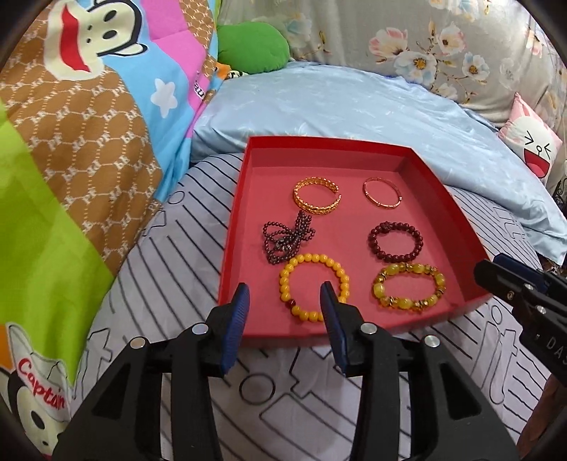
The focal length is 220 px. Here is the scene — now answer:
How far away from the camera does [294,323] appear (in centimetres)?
16.0

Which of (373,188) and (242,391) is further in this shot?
(373,188)

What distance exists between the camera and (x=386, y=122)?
0.368 meters

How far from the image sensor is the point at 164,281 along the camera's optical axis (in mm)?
179

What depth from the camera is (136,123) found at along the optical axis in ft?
0.631

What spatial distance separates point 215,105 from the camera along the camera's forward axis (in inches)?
15.24

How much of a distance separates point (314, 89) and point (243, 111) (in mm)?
268

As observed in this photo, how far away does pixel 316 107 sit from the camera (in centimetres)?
38.0

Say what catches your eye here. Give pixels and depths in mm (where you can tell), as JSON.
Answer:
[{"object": "shallow red cardboard tray", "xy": [443, 199], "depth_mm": 211}, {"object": "yellow round-bead bracelet", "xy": [314, 285]}]

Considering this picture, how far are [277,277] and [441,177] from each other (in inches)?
12.51

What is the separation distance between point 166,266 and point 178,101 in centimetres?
25.9

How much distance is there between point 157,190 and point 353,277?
26.3 centimetres

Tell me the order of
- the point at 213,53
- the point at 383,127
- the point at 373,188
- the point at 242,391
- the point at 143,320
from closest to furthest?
the point at 242,391 → the point at 143,320 → the point at 373,188 → the point at 383,127 → the point at 213,53

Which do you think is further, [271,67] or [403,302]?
[271,67]

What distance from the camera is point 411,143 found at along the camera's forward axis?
31.7 centimetres

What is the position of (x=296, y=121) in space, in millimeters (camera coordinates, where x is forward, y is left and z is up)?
(323, -22, 178)

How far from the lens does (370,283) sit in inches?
7.23

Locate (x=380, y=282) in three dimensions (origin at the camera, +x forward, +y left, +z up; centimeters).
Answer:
(17.9, -8.8, -4.7)
